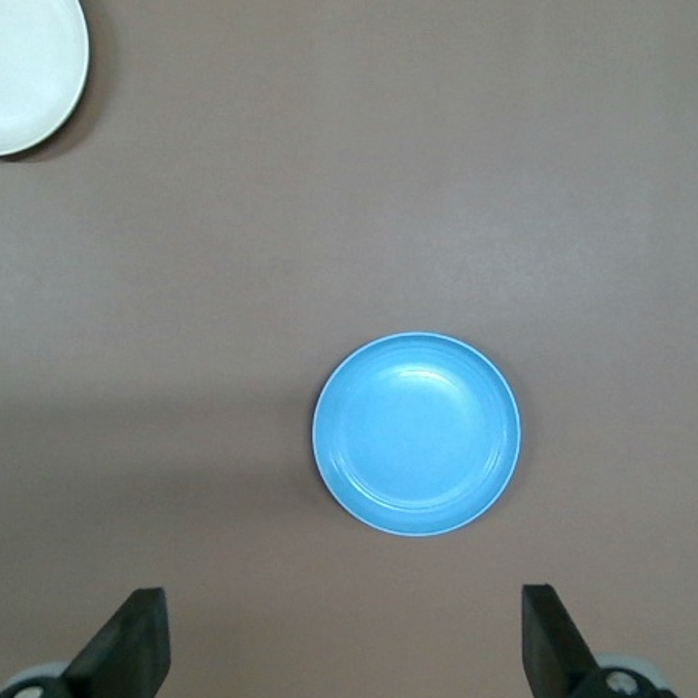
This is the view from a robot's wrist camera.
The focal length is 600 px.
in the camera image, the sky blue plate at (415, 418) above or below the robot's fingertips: above
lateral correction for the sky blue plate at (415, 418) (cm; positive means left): -4
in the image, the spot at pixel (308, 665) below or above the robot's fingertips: below
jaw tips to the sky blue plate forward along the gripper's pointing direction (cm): 42
